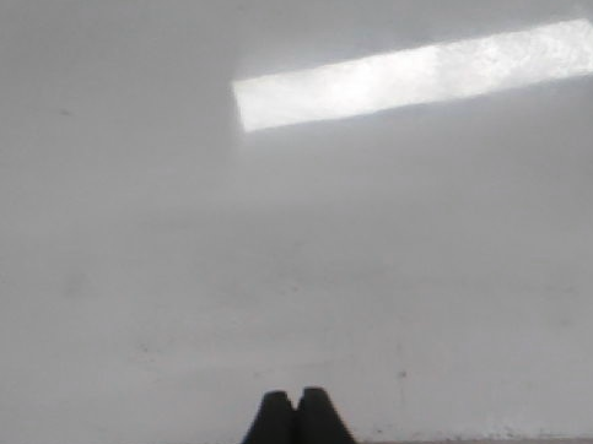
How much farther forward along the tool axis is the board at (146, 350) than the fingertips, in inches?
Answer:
2.6
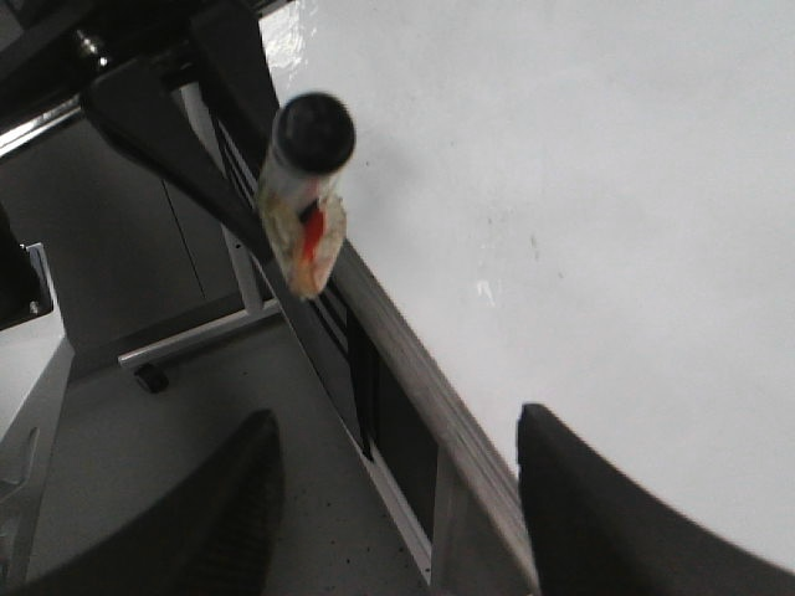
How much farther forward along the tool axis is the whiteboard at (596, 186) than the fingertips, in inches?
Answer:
6.1
